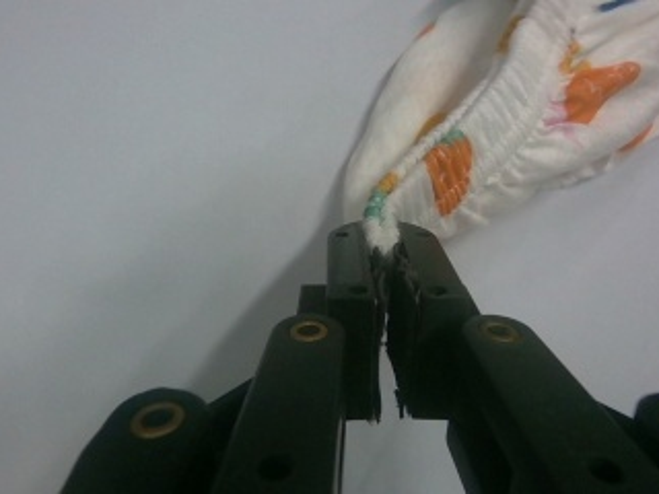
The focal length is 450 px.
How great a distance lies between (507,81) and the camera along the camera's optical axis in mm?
125

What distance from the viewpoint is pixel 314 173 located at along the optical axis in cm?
15.6

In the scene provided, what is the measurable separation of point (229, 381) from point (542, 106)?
0.119m

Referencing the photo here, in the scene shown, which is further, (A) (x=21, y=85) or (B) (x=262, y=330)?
(A) (x=21, y=85)

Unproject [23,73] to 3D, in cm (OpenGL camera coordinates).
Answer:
(-11.1, 6.3, -16.3)

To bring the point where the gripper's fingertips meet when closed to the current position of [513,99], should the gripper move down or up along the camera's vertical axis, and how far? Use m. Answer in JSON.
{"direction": "up", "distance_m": 0.049}

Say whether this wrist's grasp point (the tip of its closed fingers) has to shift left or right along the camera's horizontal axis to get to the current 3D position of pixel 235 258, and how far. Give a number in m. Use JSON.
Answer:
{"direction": "left", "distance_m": 0.040}

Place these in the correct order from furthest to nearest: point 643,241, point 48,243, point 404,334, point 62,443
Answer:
1. point 643,241
2. point 48,243
3. point 62,443
4. point 404,334

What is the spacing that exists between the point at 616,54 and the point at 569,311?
0.266 ft

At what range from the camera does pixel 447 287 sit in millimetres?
80

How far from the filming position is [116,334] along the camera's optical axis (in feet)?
0.417

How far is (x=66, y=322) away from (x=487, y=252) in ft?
0.430

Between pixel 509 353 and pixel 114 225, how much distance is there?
0.123 metres

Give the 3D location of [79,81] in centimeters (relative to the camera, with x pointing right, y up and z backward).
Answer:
(-9.2, 6.1, -16.4)

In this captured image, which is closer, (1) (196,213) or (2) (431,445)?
(2) (431,445)

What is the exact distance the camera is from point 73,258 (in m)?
0.135

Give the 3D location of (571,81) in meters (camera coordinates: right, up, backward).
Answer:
(0.072, 0.049, -0.132)

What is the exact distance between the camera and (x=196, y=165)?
15.3cm

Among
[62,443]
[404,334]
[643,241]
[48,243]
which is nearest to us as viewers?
[404,334]

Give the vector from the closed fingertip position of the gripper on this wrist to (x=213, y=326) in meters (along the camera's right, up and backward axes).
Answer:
(-0.045, -0.015, -0.017)

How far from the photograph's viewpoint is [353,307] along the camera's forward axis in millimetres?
78

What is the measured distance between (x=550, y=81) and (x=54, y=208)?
0.157 m

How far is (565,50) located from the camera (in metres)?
0.134

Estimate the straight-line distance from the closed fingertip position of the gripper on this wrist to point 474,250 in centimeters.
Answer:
5.2

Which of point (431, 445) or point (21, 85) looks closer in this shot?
point (431, 445)

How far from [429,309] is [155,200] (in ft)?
0.344

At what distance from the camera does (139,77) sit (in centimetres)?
16.7
